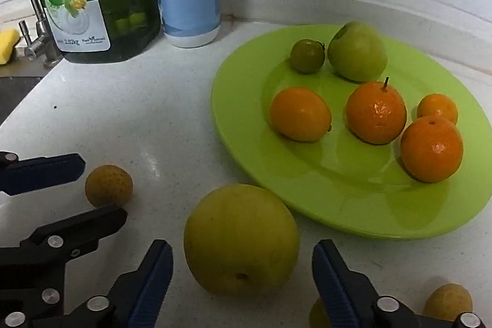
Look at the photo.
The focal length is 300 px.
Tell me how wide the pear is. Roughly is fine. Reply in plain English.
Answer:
Something like 2in.
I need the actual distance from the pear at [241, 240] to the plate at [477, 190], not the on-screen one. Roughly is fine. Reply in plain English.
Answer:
They're about 6in apart.
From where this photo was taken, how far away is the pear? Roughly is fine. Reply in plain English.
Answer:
It's about 4in away.
